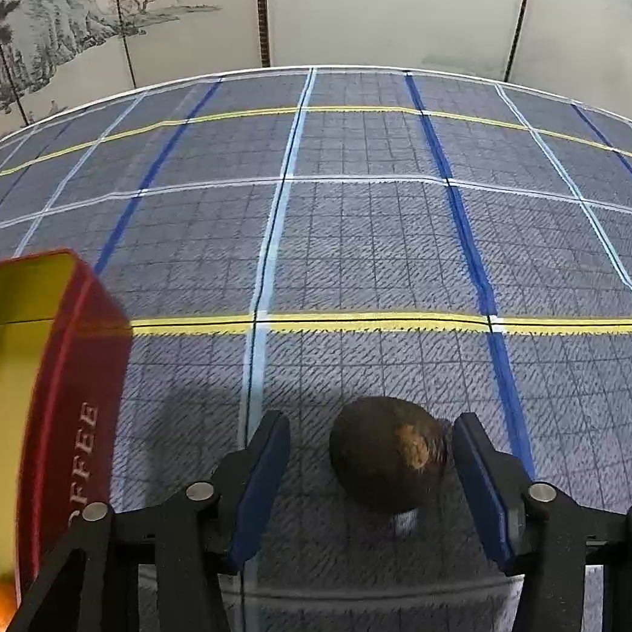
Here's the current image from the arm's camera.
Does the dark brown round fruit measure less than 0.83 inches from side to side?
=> no
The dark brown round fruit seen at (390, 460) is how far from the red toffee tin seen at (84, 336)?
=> Just about 4.6 inches.
